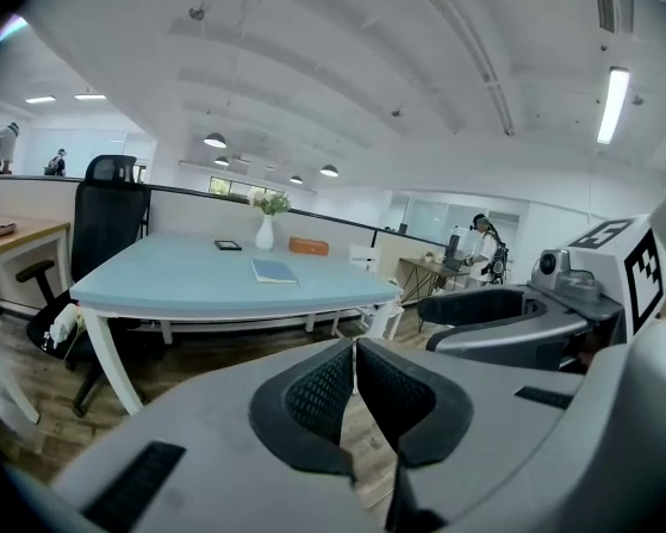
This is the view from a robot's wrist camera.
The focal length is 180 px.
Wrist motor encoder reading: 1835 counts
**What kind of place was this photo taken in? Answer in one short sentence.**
It looks like an indoor office or workspace.

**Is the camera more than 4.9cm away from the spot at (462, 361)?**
yes

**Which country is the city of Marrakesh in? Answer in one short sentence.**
Marrakesh is in Morocco.

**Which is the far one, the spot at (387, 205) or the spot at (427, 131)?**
the spot at (387, 205)

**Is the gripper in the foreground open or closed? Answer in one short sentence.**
The gripper looks closed or nearly closed, with its fingertips meeting at the far end.

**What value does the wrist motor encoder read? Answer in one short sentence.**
The wrist motor encoder reads 1835 counts.

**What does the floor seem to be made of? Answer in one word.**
Wood

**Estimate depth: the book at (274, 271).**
approximately 69cm

